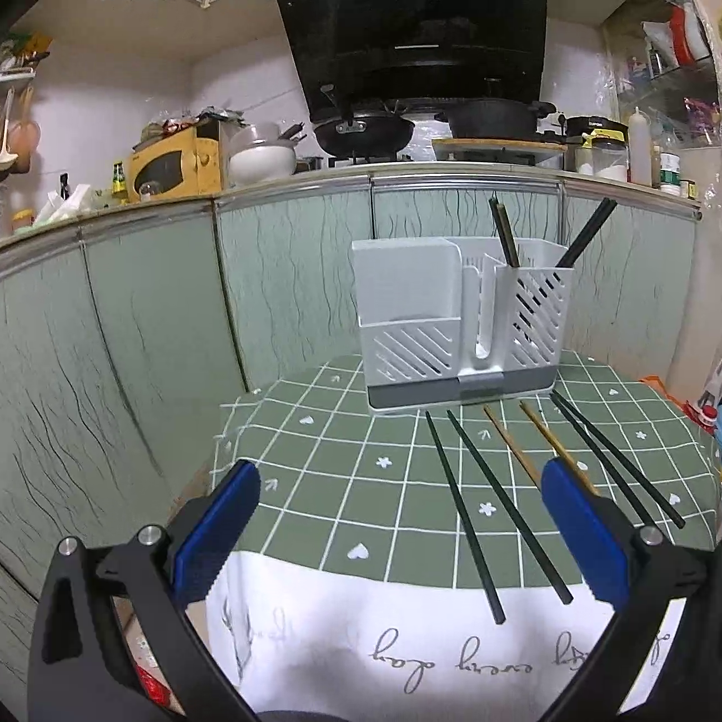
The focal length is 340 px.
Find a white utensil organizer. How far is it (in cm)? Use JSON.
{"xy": [455, 327], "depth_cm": 34.7}
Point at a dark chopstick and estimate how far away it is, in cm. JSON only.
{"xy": [560, 399], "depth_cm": 39.0}
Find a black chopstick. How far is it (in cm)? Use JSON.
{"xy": [489, 587], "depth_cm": 19.5}
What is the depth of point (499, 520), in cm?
24.9
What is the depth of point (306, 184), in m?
0.724
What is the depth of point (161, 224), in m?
0.590
